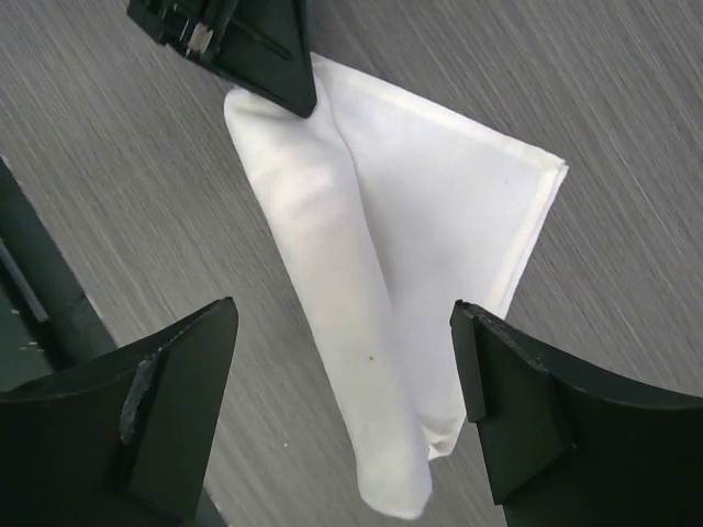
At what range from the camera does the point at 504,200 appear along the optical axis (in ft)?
0.861

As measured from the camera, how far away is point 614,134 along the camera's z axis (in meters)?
0.263

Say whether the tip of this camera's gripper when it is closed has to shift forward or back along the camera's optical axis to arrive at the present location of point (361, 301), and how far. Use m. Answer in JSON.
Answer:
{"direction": "forward", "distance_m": 0.080}

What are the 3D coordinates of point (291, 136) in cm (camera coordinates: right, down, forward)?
(-3.4, -7.0, 23.9)

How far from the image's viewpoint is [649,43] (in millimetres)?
261

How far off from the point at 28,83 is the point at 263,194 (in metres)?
0.167

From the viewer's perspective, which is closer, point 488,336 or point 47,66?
point 488,336

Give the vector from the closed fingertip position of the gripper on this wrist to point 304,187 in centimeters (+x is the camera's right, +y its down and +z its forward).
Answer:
(-2.3, -5.9, 8.2)

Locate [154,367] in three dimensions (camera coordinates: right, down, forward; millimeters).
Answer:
(-42, 22, 90)

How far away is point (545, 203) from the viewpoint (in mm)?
263

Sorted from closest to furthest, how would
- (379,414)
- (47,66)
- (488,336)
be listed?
(488,336)
(379,414)
(47,66)

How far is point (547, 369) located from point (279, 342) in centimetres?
19.8

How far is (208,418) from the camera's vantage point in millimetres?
122

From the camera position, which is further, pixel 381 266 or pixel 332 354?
pixel 381 266

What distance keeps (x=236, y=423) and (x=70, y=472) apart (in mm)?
213

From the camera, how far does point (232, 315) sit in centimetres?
14.6

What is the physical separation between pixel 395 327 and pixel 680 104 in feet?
0.730

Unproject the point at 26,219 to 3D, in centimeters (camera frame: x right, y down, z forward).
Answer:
(-20.3, -2.7, 26.4)

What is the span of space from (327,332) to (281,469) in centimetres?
10.3

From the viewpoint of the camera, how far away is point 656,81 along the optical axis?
26.2cm

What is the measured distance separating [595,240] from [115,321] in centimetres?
30.0

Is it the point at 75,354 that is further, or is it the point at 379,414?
the point at 75,354

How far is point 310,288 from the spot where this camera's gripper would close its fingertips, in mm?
84

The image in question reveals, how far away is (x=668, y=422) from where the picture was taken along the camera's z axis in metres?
0.051

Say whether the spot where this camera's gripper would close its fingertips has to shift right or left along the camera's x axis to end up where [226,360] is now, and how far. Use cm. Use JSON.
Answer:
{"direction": "left", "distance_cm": 3.8}

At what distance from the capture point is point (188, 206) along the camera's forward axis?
0.262 m

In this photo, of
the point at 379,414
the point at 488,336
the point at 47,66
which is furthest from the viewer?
the point at 47,66
